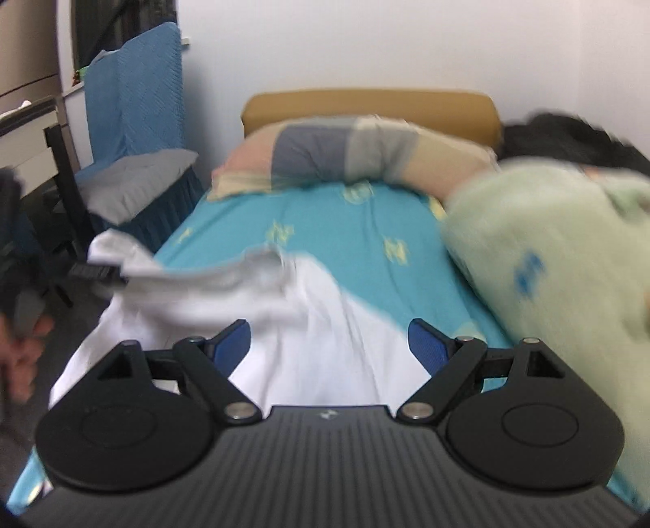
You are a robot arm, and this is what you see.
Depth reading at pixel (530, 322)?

It's roughly 9.8 inches from the lens.

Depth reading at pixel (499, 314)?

It's roughly 12.3 inches from the lens.

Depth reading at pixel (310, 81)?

It's roughly 36.0 inches from the lens.

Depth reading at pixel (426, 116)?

It's roughly 31.8 inches from the lens.

